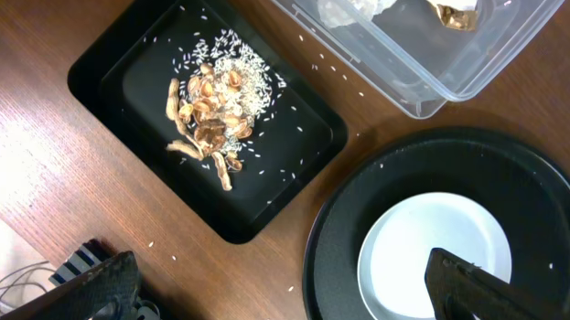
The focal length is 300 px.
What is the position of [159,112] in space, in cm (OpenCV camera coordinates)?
(-15.2, -5.7, 35.9)

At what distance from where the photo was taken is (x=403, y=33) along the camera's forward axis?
0.36 m

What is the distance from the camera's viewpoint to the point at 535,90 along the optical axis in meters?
0.37

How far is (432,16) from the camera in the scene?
0.36 m

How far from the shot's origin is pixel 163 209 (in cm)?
36.5

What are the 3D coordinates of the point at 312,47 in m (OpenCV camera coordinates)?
(0.033, -0.137, 0.360)

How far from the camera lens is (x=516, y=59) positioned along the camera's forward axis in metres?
0.37

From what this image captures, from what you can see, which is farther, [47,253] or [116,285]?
[47,253]

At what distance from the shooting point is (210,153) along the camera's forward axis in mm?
361

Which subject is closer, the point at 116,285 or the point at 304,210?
the point at 116,285

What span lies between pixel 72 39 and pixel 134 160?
6.34 inches

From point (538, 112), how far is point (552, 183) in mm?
91

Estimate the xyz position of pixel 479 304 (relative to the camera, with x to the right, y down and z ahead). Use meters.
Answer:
(0.047, 0.035, 0.070)

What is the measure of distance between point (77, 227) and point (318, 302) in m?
0.32

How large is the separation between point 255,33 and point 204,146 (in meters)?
0.14

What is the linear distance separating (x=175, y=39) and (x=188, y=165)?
0.15 metres

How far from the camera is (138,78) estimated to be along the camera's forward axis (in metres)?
0.36

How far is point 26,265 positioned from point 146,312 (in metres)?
0.16

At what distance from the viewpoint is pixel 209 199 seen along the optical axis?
366mm

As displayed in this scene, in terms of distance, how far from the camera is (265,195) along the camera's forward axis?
1.203 ft
